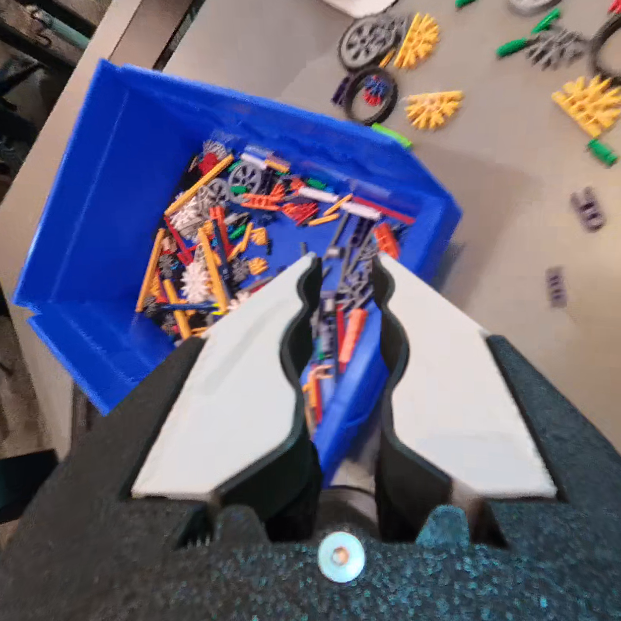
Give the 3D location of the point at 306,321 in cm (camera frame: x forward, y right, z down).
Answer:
(10.4, 0.0, 0.3)

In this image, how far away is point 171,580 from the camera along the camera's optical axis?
5.2cm

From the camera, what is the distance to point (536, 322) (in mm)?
219

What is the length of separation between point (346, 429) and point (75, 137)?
304 millimetres

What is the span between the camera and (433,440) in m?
0.069

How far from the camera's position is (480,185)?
0.800ft

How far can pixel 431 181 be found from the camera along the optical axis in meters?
0.192

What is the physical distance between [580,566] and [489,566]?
0.014 m

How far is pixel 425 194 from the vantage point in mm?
210

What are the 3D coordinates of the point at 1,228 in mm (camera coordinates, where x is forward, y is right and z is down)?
(643, -450, -124)

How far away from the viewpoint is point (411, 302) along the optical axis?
10.5cm

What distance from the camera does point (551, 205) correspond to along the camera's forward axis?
0.219 metres

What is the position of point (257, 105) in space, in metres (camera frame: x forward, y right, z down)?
(0.220, -0.027, -0.113)

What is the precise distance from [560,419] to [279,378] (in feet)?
0.179

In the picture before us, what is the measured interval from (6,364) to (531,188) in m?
2.632

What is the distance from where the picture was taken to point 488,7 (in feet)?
0.824

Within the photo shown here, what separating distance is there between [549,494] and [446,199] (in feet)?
0.570
